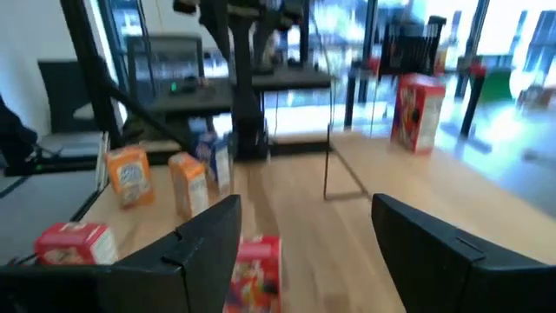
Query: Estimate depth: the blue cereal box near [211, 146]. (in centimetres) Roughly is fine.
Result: 63 cm
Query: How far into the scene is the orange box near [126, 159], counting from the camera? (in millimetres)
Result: 580 mm
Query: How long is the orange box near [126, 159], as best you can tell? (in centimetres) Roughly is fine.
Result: 13 cm
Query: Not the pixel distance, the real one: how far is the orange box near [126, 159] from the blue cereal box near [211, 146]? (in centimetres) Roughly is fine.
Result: 17 cm
